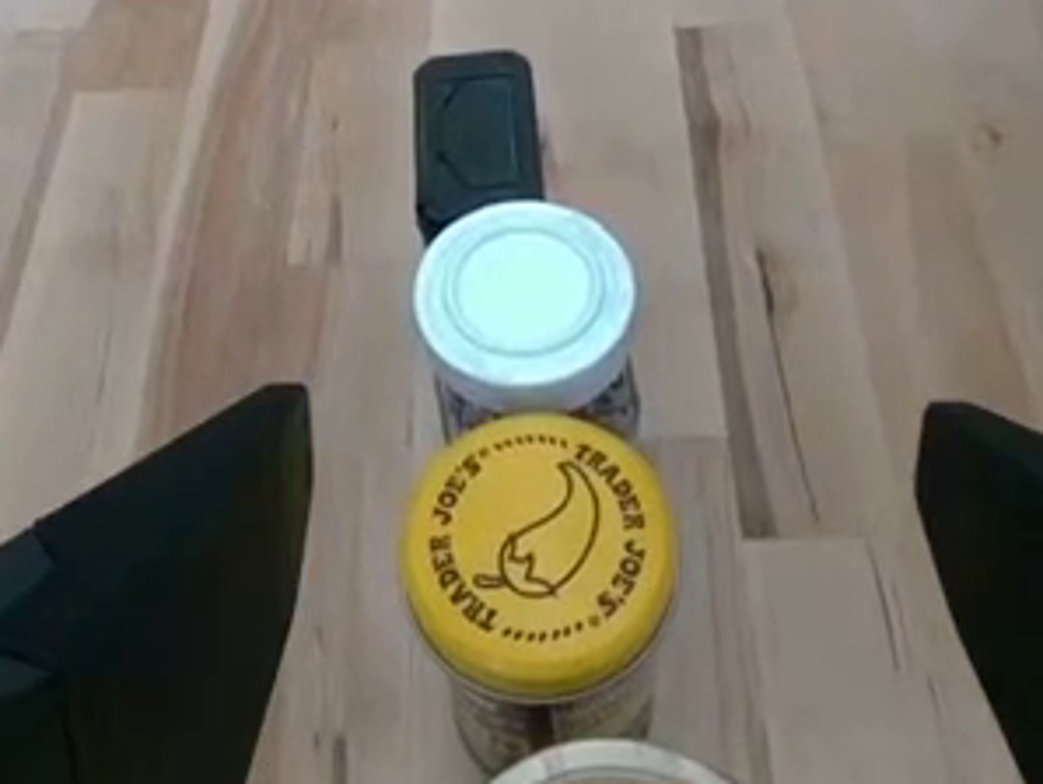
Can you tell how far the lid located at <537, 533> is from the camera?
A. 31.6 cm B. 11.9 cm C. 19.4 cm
C.
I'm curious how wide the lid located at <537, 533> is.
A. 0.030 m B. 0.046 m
B.
